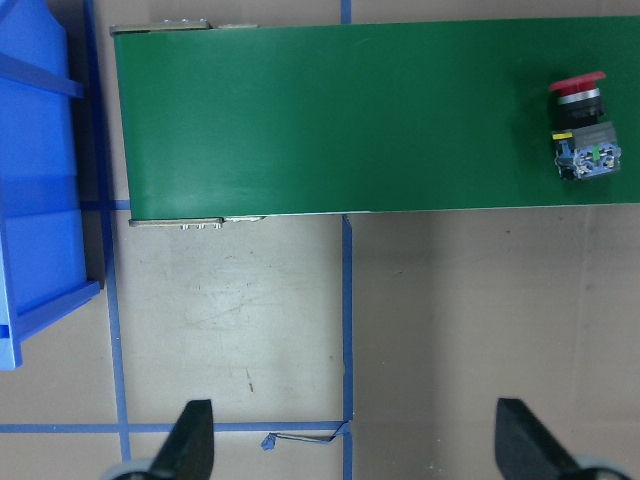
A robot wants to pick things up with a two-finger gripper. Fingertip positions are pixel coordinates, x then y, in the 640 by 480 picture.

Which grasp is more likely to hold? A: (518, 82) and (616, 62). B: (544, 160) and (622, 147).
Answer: B

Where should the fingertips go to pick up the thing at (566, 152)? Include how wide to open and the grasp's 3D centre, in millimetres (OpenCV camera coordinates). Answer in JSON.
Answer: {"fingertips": [[540, 137], [617, 122]], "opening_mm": 63, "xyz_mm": [208, -91, 375]}

